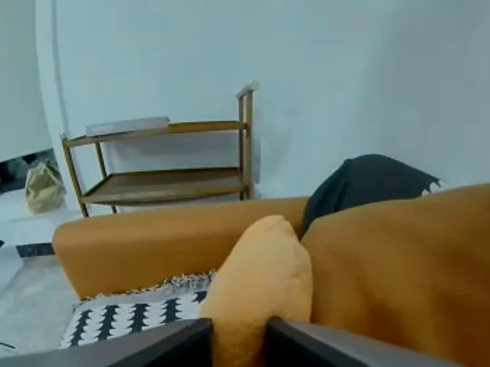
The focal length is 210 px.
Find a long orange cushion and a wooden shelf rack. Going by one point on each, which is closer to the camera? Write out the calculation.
Long orange cushion: at (156, 241), depth ≈ 38.3 cm
Wooden shelf rack: at (162, 186), depth ≈ 83.4 cm
Comparison: 38.3 < 83.4
Closer to the camera: long orange cushion
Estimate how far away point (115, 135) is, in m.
0.598
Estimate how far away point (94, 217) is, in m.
0.411
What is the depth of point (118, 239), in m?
0.376
